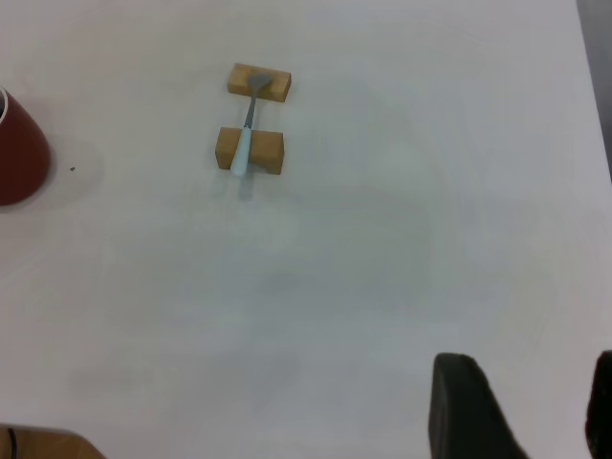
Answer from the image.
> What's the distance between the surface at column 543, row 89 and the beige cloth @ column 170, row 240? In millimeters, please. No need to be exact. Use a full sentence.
I don't see any beige cloth in this image.
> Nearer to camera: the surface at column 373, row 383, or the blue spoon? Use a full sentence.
Between the surface at column 373, row 383 and the blue spoon, the one more in the foreground is the surface at column 373, row 383.
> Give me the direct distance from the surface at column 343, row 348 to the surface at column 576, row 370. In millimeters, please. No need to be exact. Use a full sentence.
The vector from the surface at column 343, row 348 to the surface at column 576, row 370 has a length of 173 mm.
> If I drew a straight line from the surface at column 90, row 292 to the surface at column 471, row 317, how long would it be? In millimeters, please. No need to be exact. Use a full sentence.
A string stretched from the surface at column 90, row 292 to the surface at column 471, row 317 would measure 301 mm.
